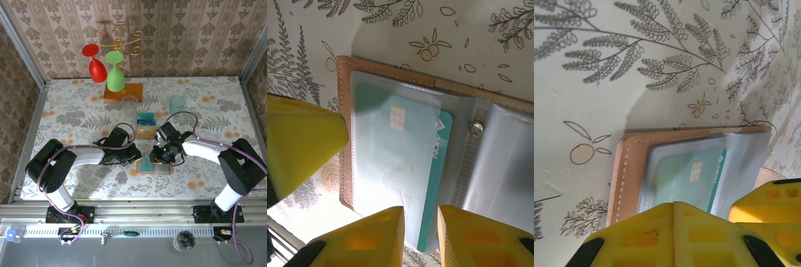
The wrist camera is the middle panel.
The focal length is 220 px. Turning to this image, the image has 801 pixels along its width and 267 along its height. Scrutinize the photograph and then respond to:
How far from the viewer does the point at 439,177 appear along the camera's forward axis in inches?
3.88

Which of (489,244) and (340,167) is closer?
(489,244)

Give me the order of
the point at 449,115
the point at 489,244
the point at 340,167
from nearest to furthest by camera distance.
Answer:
the point at 489,244, the point at 449,115, the point at 340,167

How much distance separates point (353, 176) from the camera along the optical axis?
0.458 feet

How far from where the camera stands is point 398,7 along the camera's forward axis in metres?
0.09

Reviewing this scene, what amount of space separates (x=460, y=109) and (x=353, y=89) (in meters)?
0.06

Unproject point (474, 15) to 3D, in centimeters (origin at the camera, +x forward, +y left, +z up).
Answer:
(7.8, -2.8, 4.4)

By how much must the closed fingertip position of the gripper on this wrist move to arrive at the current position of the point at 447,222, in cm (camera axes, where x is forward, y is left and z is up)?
(-2.0, -0.7, 0.5)

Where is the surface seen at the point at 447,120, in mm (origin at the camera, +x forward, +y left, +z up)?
(88, -19, 5)

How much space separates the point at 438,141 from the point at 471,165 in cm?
2.0

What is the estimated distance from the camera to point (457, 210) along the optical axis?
0.270ft

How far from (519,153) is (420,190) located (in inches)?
1.92

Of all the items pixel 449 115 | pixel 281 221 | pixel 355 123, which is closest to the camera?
pixel 449 115

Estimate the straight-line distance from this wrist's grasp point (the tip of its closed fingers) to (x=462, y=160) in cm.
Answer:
3.1

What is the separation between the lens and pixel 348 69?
0.403 ft

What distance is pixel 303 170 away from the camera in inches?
3.70

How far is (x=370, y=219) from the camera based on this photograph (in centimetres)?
7.8

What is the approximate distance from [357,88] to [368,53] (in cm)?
1.9

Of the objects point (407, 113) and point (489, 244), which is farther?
point (407, 113)

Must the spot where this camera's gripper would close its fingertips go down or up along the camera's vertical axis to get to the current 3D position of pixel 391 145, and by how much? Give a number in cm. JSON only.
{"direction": "up", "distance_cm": 3.0}

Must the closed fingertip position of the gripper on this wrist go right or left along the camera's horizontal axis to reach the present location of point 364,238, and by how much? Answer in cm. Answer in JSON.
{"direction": "left", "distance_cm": 2.1}

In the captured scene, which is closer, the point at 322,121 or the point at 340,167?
the point at 322,121

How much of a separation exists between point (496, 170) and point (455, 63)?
0.05 metres

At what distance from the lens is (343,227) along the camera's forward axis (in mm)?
73

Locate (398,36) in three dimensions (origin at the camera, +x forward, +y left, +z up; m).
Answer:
(0.099, 0.001, 0.044)

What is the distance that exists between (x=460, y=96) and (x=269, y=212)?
0.30 m

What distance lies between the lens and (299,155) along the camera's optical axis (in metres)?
0.09
